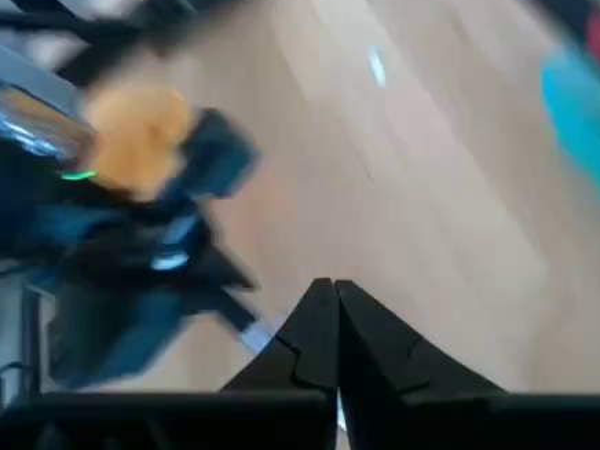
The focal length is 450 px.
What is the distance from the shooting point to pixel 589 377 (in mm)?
250

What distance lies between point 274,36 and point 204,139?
11.59 inches

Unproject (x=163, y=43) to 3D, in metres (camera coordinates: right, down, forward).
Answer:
(-0.169, -0.224, 0.545)

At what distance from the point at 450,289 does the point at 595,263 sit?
8.5 cm

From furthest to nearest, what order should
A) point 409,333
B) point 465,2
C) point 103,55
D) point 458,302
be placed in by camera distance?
point 103,55 > point 465,2 > point 458,302 > point 409,333

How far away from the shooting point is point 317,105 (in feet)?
1.324

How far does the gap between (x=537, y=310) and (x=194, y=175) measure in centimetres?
21.7

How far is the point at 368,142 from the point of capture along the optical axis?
366mm

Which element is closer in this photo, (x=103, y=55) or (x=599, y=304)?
(x=599, y=304)

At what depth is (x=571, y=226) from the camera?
27.9 centimetres

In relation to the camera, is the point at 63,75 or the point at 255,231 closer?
the point at 255,231

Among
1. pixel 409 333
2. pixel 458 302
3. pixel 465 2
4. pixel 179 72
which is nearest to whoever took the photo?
pixel 409 333

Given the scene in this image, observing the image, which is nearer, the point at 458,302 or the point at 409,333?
the point at 409,333

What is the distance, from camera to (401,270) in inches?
12.52

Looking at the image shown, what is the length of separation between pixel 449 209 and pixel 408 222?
1.19 inches

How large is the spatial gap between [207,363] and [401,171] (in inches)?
8.63

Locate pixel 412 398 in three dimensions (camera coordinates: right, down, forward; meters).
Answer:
(0.014, 0.022, 0.057)

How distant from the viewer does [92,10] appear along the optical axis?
561mm

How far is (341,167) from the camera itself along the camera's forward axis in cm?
36.9

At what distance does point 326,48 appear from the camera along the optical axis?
0.421 meters

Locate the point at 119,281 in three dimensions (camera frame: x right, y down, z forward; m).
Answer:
(-0.071, 0.022, 0.175)

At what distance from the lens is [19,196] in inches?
7.17
